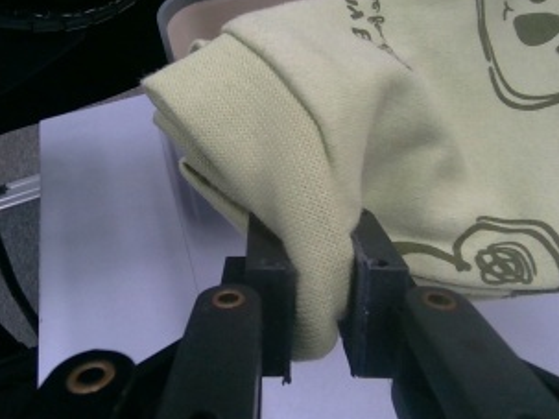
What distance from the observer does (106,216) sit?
0.305 meters

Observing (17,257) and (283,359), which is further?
(17,257)

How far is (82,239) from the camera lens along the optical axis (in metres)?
0.295

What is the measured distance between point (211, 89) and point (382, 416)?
0.671 ft

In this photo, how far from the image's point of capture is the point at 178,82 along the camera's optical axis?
84 millimetres

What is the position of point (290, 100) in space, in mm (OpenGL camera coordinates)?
(2, 22, -83)

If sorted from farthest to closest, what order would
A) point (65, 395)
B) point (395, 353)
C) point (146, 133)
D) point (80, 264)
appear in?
1. point (146, 133)
2. point (80, 264)
3. point (395, 353)
4. point (65, 395)

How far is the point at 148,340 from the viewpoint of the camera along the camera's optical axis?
24.9 cm

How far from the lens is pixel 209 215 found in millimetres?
298

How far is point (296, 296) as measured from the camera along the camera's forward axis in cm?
8.2

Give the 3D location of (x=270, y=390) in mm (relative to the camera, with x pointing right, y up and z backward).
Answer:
(-6, -104, -229)

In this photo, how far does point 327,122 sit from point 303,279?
32 mm

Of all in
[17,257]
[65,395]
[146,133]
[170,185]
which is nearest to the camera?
[65,395]

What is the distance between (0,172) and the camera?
1246 millimetres

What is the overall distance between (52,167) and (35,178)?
1.020 m

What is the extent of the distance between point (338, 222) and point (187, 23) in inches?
11.80

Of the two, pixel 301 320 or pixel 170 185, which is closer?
pixel 301 320

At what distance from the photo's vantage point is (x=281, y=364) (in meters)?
0.079

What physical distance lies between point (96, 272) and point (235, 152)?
0.773ft

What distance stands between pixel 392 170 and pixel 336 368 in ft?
0.526

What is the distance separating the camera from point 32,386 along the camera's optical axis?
0.314 m

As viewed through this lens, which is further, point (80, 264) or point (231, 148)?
point (80, 264)

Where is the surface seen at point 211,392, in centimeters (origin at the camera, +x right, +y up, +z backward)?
(-0.9, -2.3, -5.0)
